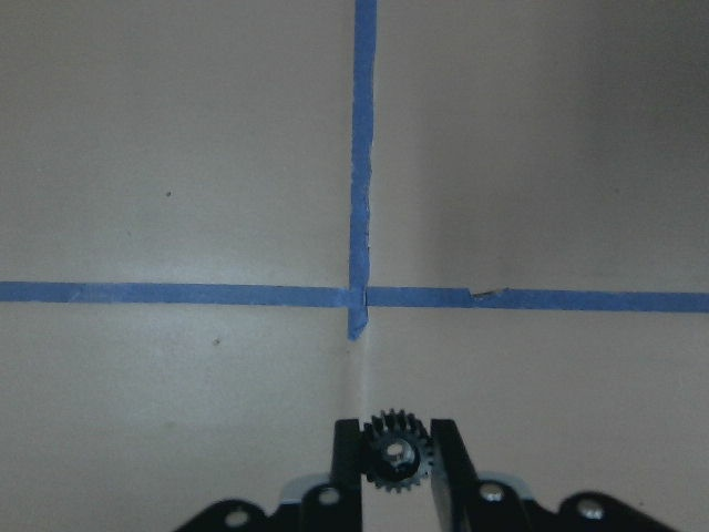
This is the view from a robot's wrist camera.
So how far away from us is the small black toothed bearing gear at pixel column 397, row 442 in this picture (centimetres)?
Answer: Depth: 14.1cm.
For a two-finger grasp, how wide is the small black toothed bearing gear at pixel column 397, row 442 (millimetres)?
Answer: Around 18mm, I'd say.
